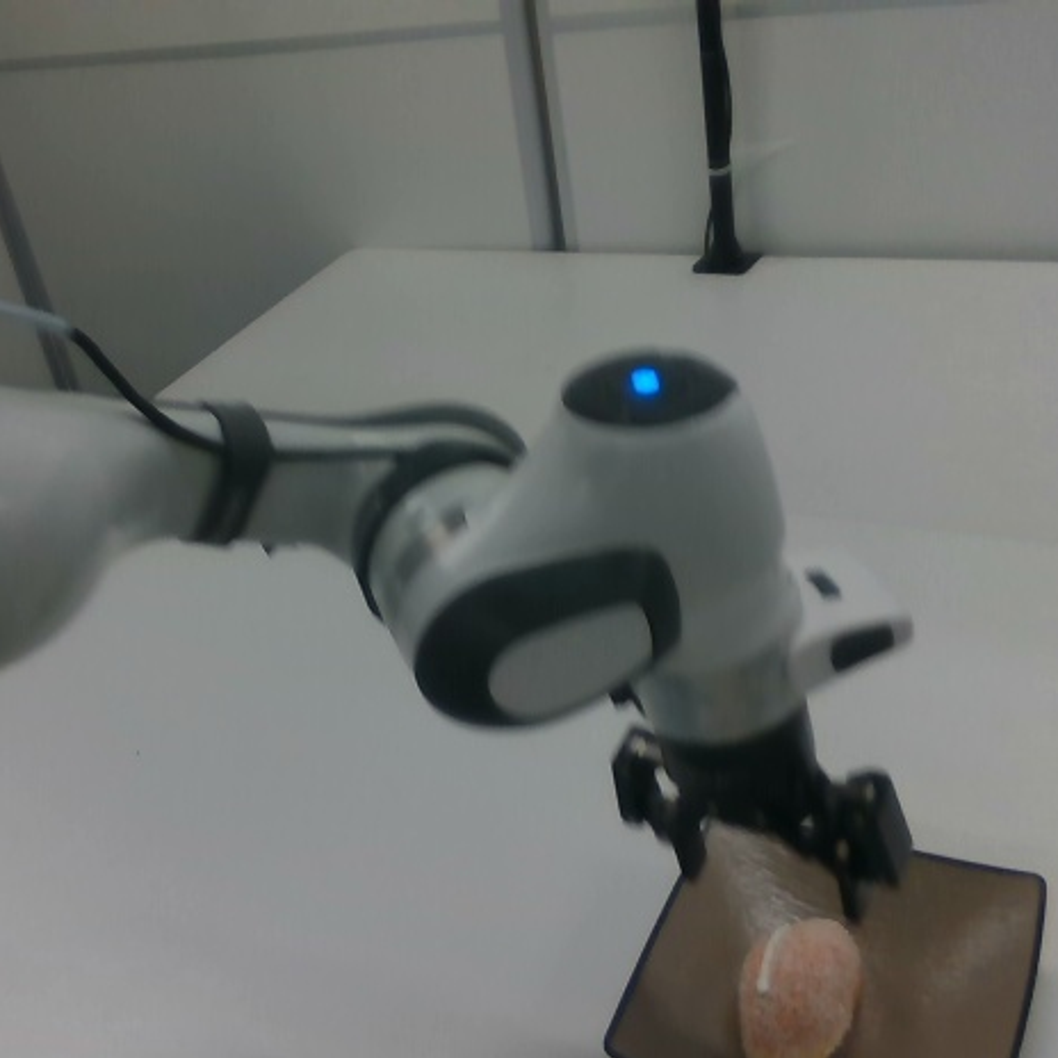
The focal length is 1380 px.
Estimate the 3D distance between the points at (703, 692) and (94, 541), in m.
0.274
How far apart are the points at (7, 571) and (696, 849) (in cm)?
45.9
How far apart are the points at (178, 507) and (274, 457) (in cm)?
4.7
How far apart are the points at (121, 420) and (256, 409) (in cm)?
9.0
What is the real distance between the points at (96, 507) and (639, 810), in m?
0.383
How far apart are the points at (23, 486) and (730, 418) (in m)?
0.269
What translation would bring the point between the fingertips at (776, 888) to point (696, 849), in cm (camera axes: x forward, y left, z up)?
1.4, 4.2, 1.8
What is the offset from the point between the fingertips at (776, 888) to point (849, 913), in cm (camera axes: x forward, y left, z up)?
-3.9, -2.9, -0.4
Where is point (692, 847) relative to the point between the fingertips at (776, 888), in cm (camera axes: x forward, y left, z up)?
0.8, 4.5, 2.1
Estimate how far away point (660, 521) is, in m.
0.550
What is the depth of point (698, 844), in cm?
78.1
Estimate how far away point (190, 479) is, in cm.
59.2
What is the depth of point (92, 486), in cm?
49.4
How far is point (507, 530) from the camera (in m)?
0.552
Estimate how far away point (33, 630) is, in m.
0.484
